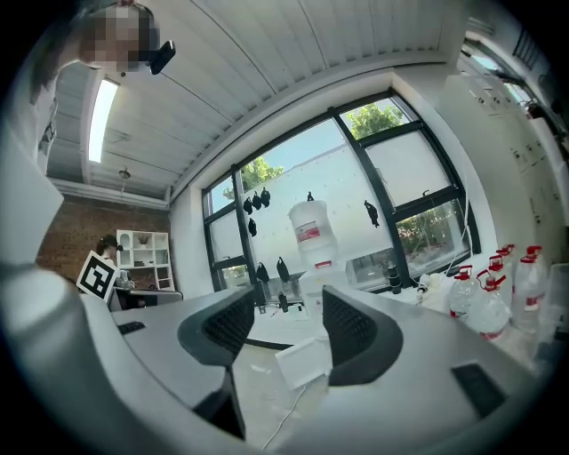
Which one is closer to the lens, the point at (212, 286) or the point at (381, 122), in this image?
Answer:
the point at (381, 122)
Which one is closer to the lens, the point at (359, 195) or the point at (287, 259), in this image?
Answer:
the point at (359, 195)
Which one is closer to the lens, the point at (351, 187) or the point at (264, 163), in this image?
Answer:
the point at (351, 187)
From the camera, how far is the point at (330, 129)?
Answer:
1.54 metres
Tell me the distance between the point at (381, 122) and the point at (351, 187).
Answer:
0.97 metres
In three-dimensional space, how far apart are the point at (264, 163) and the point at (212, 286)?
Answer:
2.35 metres
